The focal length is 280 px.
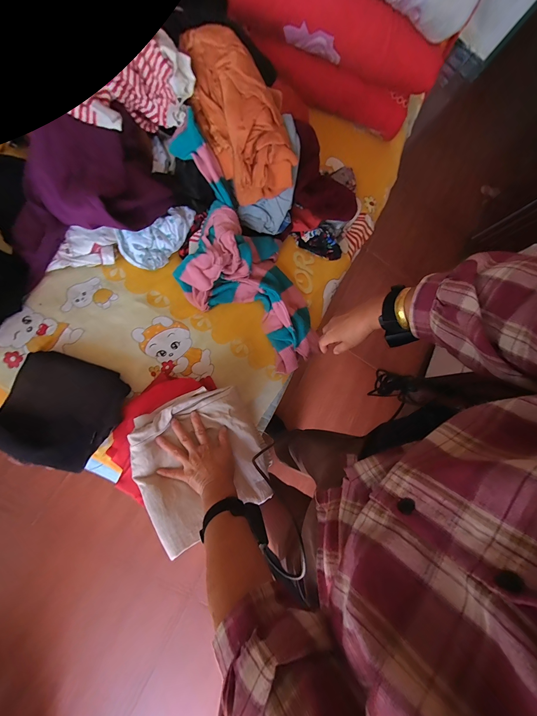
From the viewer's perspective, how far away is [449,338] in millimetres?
338

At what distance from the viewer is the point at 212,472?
0.493 metres

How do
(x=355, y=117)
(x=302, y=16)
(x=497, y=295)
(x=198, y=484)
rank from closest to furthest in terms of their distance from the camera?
(x=497, y=295)
(x=198, y=484)
(x=302, y=16)
(x=355, y=117)

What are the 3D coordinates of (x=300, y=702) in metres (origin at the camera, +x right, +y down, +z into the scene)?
(0.022, 0.238, 0.197)

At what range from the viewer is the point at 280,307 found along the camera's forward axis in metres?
0.747

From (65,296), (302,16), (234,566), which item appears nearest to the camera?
(234,566)

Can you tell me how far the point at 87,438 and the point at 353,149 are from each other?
1.208 metres

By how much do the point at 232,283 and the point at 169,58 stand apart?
0.443 metres

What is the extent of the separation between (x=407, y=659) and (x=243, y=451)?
421 mm

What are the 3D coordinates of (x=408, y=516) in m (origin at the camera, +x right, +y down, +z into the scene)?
(0.100, 0.112, 0.202)

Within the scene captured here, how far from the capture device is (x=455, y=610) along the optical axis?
0.555 feet

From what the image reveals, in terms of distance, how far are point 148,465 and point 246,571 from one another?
0.897ft

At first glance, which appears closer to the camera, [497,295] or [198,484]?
[497,295]

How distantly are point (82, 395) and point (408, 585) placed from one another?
62.4 centimetres

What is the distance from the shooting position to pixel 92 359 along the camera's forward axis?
63.7cm

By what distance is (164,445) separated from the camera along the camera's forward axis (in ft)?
1.766

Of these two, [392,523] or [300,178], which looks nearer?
[392,523]

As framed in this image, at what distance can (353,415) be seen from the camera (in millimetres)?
1335

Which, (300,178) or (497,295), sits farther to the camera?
(300,178)

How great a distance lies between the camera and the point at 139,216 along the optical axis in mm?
599

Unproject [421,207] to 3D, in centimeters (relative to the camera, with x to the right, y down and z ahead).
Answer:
(101.0, -99.8, 188.5)

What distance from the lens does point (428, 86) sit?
981 millimetres

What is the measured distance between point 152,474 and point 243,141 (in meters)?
0.698
